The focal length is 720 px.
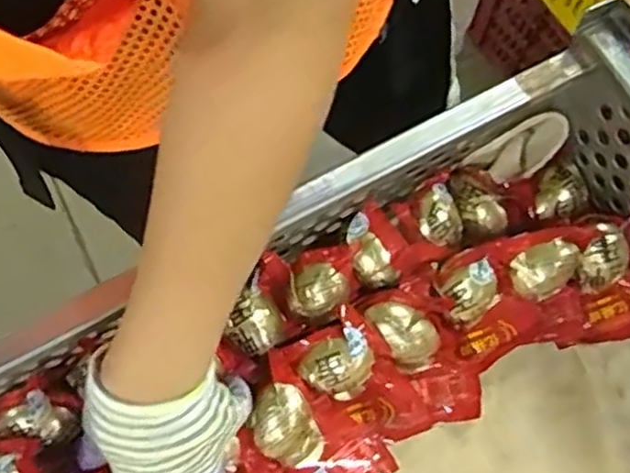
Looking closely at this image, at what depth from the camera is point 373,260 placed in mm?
523

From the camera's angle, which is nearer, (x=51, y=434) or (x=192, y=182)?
(x=192, y=182)

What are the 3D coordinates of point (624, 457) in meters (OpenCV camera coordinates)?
(0.225, 0.161, 0.525)

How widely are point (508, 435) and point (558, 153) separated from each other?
219 millimetres

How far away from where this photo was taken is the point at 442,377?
53.0 cm

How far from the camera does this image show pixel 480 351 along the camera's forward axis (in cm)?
54.0

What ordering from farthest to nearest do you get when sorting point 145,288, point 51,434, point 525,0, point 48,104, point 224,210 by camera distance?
point 525,0 > point 51,434 > point 48,104 > point 145,288 > point 224,210

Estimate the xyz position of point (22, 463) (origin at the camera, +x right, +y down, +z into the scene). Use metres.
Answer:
(-0.193, 0.150, 0.467)

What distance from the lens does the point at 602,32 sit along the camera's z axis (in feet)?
1.49

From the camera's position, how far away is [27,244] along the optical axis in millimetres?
1407

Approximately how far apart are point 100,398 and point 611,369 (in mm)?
370

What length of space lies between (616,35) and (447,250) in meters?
0.18

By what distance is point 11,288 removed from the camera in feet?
4.45

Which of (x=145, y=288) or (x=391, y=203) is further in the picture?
(x=391, y=203)

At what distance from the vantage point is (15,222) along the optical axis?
4.678 feet

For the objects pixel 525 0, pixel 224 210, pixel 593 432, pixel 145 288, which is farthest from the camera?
pixel 525 0

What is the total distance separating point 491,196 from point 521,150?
54mm

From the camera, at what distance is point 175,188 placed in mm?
334

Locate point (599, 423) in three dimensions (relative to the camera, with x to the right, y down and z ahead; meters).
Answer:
(0.210, 0.138, 0.534)

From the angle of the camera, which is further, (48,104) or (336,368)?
(336,368)

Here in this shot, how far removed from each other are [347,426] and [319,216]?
150 mm

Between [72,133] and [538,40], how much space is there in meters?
1.00

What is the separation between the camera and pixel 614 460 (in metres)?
0.53
